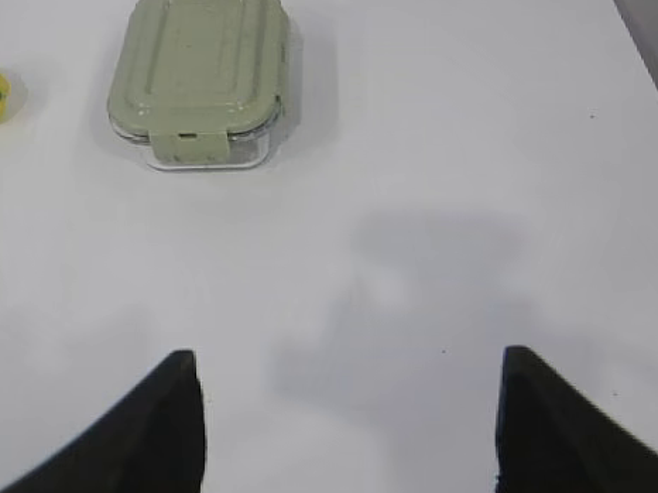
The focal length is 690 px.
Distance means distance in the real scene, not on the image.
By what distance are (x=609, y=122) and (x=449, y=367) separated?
0.720 ft

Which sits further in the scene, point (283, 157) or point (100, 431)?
point (283, 157)

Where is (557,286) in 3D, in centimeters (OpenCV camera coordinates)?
(13.1, 2.3, 39.5)

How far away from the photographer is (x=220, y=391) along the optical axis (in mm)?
366

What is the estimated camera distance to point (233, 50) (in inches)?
17.26

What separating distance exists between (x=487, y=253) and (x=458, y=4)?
0.238 m

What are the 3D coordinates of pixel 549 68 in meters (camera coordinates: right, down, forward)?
(0.161, -0.129, 0.502)

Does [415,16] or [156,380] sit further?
[415,16]

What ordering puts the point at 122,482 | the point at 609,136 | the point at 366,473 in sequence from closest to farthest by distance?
the point at 122,482
the point at 366,473
the point at 609,136

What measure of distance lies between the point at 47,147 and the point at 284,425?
0.849 ft

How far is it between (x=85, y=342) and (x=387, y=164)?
0.700 ft

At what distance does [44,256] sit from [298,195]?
15.6 cm

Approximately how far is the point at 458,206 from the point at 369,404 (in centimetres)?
14.2

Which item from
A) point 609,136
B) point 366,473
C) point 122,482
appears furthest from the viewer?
point 609,136

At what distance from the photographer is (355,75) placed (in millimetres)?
505

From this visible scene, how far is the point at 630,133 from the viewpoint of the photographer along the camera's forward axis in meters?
0.461

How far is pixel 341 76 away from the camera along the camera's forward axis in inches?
19.85

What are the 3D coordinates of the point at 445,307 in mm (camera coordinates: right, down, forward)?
(66, 34, 390)

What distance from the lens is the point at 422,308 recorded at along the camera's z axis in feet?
1.280

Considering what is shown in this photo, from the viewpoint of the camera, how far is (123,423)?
92 millimetres

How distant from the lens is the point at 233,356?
37.8cm

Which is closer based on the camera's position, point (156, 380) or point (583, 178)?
point (156, 380)

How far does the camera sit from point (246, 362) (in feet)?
1.231
